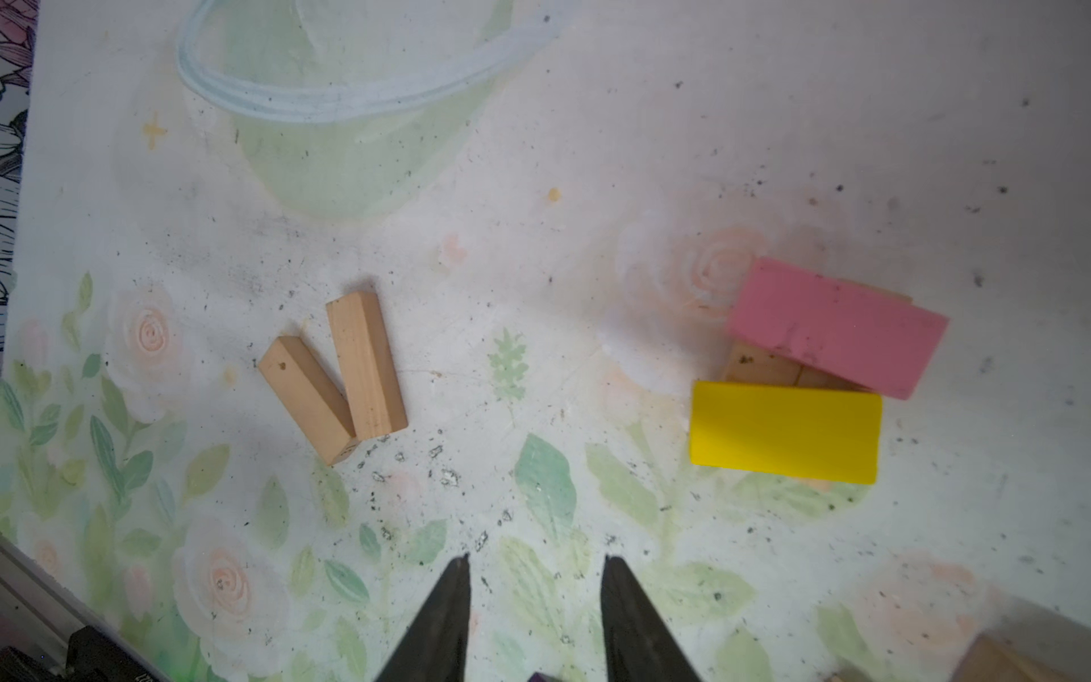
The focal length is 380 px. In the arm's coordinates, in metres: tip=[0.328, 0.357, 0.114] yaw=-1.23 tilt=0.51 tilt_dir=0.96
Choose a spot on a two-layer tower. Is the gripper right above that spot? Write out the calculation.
Two-layer tower: pixel (827, 330)
Going straight down, the gripper lands at: (594, 457)
Gap right in the image ≈ 0.086 m
Gap up in the image ≈ 0.058 m
Image right, in the arm's axes = (cos(yaw), sin(yaw)) = (cos(-1.23), sin(-1.23)) = (0.334, -0.942)
Image up, in the arm's axes = (-sin(yaw), cos(yaw)) = (0.942, 0.334)
Move = gap right * image right + gap up * image up = 0.086 * (0.334, -0.942) + 0.058 * (0.942, 0.334) = (0.083, -0.062) m
New position = tip + move = (0.328, 0.357) + (0.083, -0.062) = (0.411, 0.295) m
Distance to move = sqrt(0.083^2 + (-0.062)^2) = 0.104 m
Lined up (within 0.02 m)? 0.104 >= 0.02, so no
